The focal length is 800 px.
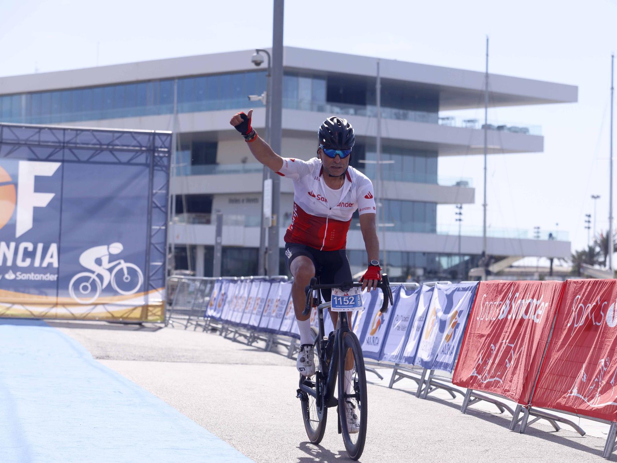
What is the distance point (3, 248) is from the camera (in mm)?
21028

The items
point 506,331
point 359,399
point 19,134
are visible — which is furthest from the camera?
point 19,134

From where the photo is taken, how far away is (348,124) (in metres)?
5.49

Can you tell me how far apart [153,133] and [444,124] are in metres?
36.2

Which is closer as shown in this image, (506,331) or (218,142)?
(506,331)

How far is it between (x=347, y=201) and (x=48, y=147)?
58.2 ft

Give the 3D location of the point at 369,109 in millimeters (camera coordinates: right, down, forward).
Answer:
(4022, -7952, 52208)

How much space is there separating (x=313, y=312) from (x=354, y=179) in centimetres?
593

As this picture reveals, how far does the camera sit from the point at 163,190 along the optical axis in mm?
22030

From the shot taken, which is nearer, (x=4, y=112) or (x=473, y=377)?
(x=473, y=377)

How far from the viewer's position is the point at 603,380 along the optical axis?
5.99 metres

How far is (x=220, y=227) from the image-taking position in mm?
31650

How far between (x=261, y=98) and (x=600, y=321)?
62.2ft

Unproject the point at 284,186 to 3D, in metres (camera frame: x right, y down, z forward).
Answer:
(-1.57, -2.98, 53.08)

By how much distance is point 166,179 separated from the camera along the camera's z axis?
21794mm

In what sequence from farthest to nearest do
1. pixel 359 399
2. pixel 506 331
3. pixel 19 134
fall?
pixel 19 134 > pixel 506 331 > pixel 359 399

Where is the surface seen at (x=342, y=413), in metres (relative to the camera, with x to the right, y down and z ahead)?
(0.22, 1.15, 5.04)

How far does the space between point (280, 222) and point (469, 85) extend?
57.1ft

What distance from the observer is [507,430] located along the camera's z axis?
6845mm

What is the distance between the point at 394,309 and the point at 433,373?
152cm

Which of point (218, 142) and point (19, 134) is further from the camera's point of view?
point (218, 142)

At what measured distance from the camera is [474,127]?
55.6 meters

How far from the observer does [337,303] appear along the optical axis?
5.17 metres
